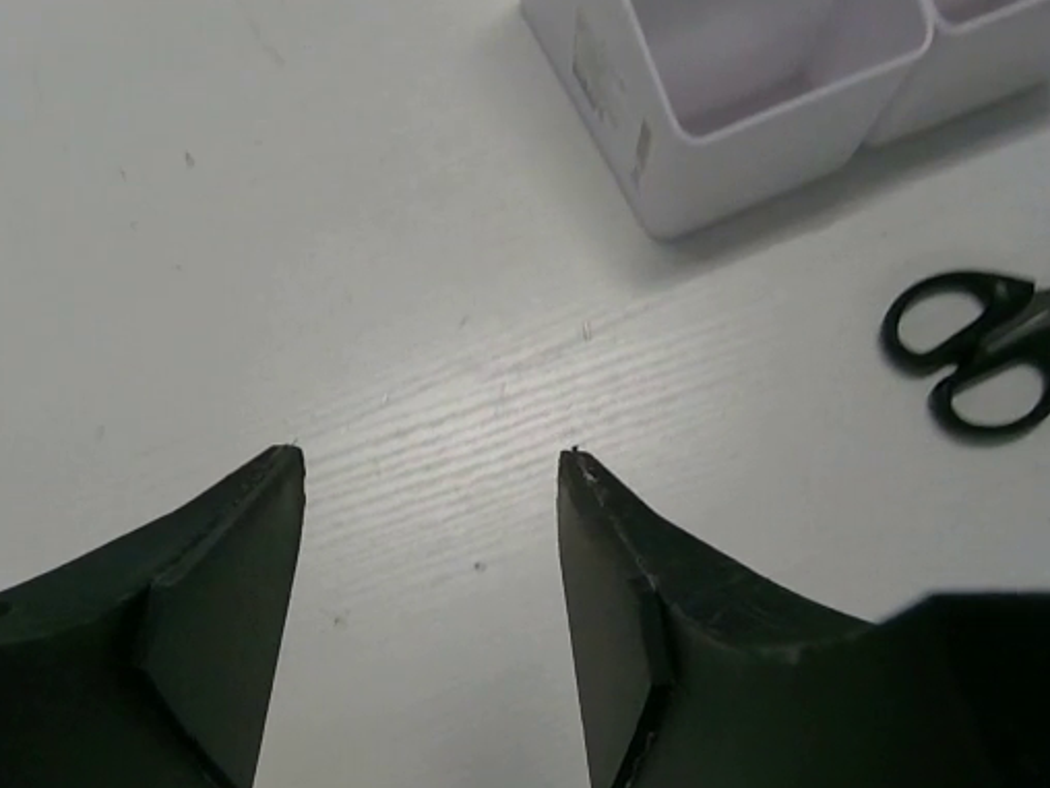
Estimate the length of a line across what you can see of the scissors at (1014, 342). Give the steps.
True size ≈ 5.8 cm
Edge pixels: (1003, 276), (1029, 429)
Size in the image = √((1029 − 1003)² + (429 − 276)²) = 155 px
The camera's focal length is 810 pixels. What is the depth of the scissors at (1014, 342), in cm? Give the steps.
Depth = focal length × true size / size in the image = 810 × 5.8 / 155 = 30.3 cm
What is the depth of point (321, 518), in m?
0.304
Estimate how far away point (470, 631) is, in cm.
28.7
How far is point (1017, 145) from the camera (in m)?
0.325
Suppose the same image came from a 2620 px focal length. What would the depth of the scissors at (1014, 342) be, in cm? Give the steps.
Depth = focal length × true size / size in the image = 2620 × 5.8 / 155 = 98.0 cm
